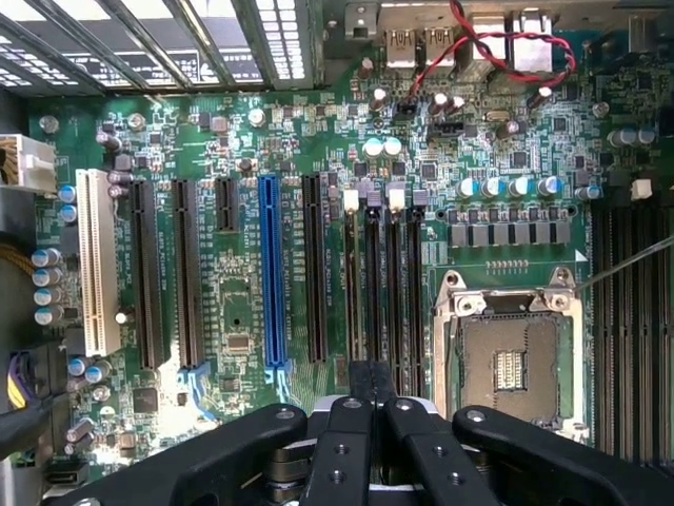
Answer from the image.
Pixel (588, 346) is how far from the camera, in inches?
approx. 8.3 in
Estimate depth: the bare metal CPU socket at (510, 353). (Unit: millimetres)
approx. 209 mm
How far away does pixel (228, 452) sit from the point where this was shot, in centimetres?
approx. 8.8 cm
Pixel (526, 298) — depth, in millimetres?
approx. 208 mm
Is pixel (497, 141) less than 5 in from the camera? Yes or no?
no
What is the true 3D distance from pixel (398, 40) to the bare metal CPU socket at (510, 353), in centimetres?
approx. 16.1 cm
